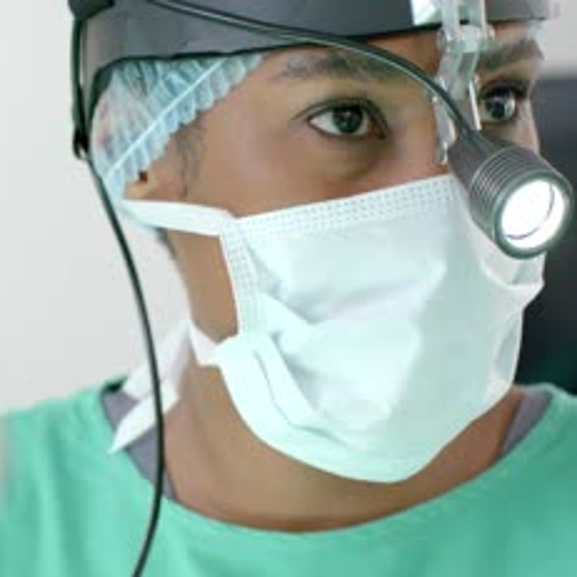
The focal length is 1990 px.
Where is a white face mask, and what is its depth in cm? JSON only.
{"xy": [363, 325], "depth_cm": 68.2}
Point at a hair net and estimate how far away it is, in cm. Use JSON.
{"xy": [156, 108], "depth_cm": 71.9}
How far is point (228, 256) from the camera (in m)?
0.70
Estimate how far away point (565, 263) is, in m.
0.98
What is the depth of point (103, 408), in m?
0.80
